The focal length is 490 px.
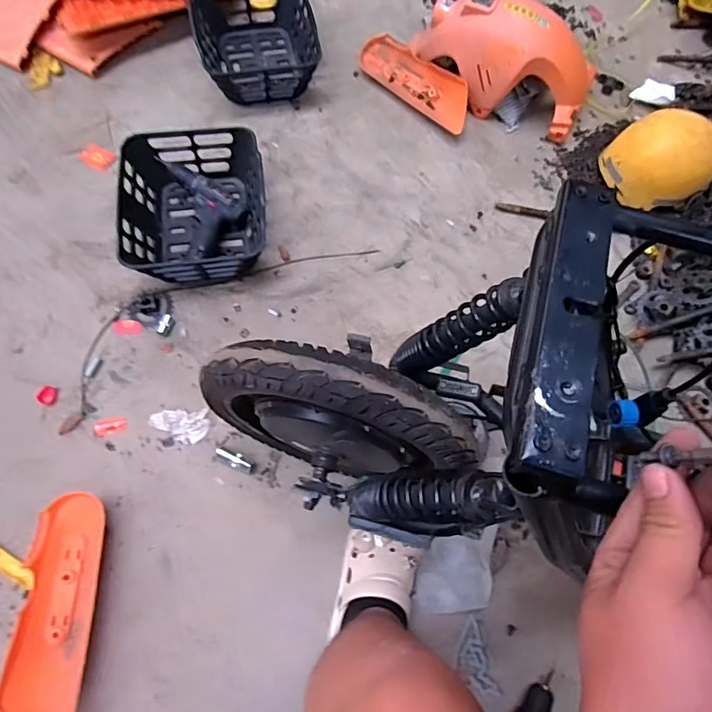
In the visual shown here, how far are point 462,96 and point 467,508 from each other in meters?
1.12

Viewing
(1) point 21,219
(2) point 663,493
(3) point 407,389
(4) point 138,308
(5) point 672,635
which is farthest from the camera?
(1) point 21,219

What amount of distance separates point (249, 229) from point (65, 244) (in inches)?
15.19

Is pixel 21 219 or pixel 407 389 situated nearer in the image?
pixel 407 389

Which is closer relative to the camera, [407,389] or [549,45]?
[407,389]

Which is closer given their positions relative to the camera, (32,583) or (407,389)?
(407,389)

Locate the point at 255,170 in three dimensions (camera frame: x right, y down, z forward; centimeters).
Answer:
(-20.4, -37.8, 100.3)

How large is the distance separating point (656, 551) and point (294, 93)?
4.275ft

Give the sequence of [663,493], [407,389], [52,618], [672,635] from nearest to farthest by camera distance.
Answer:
[672,635] → [663,493] → [407,389] → [52,618]

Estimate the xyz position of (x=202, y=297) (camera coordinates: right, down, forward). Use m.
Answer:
(-0.310, -0.118, 0.992)

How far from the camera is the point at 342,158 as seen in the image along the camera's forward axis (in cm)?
116.1

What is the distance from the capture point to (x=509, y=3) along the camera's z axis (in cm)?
107.7

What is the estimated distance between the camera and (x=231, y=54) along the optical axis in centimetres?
129.8

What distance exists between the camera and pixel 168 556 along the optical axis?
79.1 centimetres

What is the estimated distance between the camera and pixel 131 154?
101.7 cm

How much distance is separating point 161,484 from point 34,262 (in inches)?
22.03

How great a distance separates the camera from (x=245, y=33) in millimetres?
1327

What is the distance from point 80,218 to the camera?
107.9cm

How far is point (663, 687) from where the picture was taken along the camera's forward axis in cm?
17.8

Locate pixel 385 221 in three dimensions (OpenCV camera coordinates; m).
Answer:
(0.067, -0.302, 1.101)

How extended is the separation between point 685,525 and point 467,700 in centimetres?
19.0

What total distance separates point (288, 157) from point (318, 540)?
854 millimetres

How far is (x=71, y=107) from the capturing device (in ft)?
3.96
